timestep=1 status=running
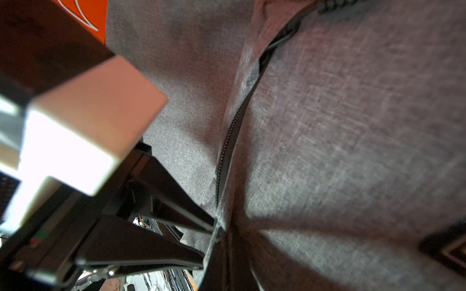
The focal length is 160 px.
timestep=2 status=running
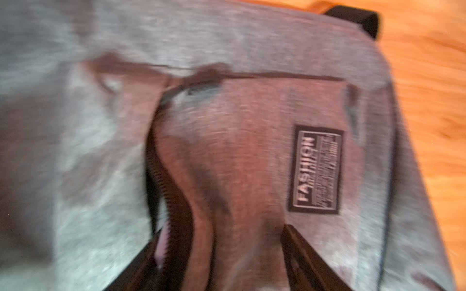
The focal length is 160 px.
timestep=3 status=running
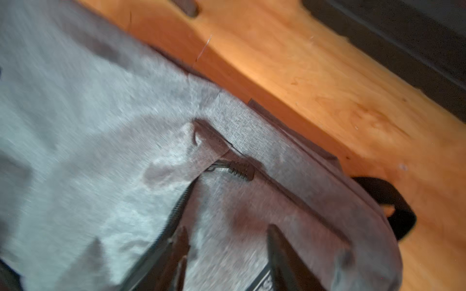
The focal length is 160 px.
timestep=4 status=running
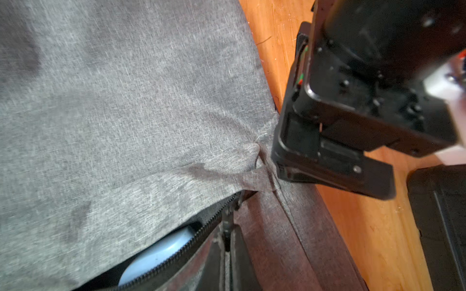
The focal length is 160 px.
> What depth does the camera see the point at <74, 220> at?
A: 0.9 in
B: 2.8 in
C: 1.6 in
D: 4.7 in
D
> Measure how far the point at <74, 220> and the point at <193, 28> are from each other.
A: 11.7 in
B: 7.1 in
B
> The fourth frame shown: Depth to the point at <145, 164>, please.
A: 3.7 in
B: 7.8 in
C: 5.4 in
C
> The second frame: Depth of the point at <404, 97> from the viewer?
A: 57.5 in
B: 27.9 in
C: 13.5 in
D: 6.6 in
D
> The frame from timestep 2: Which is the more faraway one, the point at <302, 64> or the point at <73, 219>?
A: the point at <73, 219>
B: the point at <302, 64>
B
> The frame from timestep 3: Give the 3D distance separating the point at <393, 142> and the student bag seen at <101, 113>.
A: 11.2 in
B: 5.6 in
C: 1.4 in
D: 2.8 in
A
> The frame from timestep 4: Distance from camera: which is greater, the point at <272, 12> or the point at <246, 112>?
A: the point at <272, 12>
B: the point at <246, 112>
A
